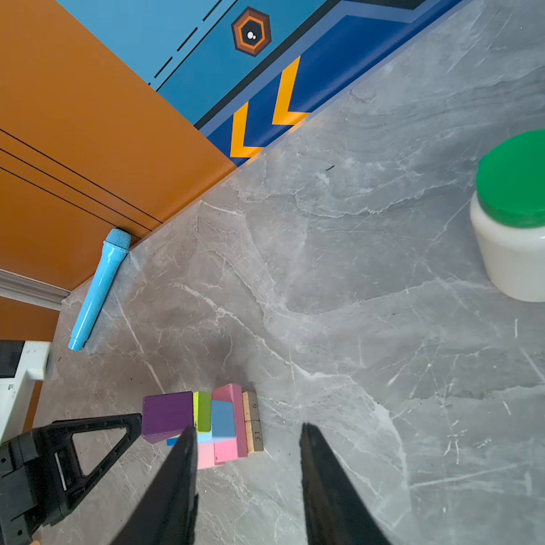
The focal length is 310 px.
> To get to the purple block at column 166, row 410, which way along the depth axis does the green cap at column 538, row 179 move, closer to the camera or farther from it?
farther
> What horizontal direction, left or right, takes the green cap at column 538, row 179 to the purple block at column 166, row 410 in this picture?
left
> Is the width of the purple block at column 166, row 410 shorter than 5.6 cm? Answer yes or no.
yes
